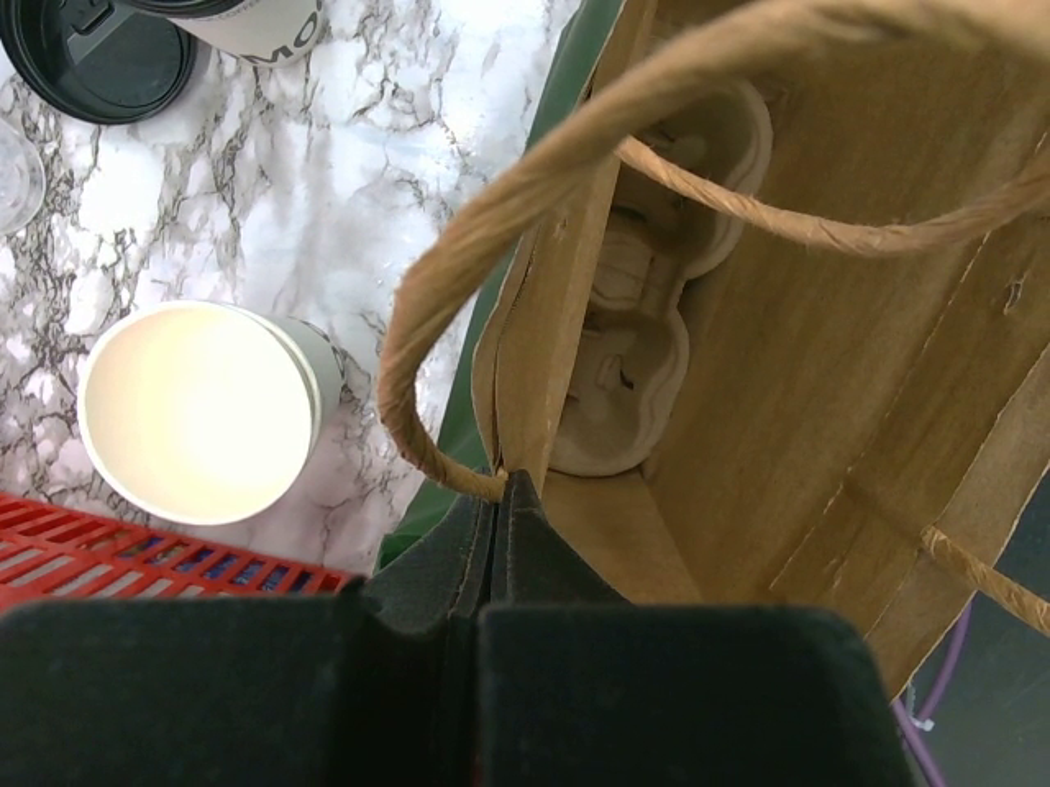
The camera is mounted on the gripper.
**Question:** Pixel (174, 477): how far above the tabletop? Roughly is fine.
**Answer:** Its height is 12 centimetres.

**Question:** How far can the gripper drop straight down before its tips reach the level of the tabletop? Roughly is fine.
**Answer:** The tips are 23 centimetres up.

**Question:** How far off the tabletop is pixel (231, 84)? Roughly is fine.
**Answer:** Its height is 0 centimetres.

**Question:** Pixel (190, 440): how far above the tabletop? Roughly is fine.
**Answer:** It's 11 centimetres up.

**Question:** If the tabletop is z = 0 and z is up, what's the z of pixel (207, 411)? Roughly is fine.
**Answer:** Its height is 11 centimetres.

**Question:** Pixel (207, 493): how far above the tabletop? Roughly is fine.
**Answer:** Its height is 12 centimetres.

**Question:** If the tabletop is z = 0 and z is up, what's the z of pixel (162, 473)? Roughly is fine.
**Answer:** Its height is 12 centimetres.

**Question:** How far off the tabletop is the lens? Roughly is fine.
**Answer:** The camera is at 37 centimetres.

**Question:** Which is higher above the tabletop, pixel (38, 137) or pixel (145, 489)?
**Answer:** Pixel (145, 489) is higher.

